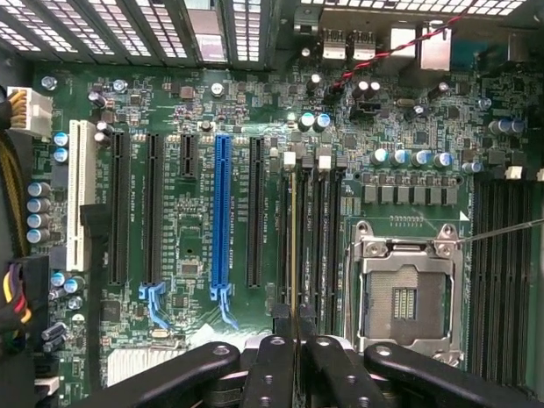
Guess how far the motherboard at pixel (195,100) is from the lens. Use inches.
8.3 inches
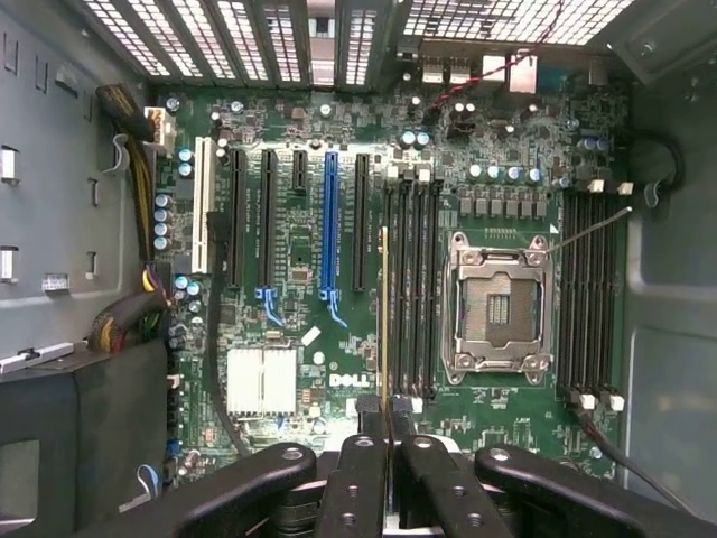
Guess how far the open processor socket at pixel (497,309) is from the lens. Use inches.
11.8 inches
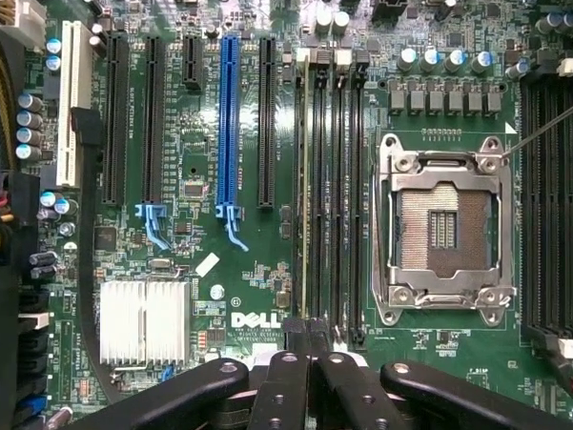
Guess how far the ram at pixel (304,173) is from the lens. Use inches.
7.9 inches
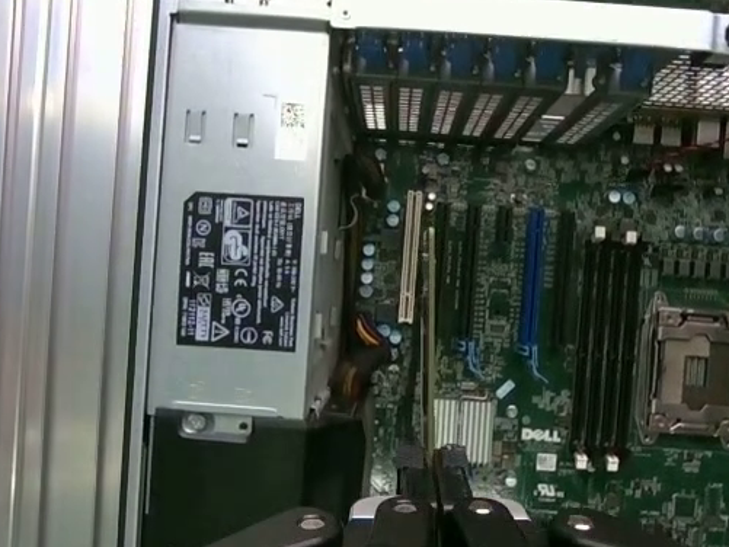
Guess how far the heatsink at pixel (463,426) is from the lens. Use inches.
14.7 inches
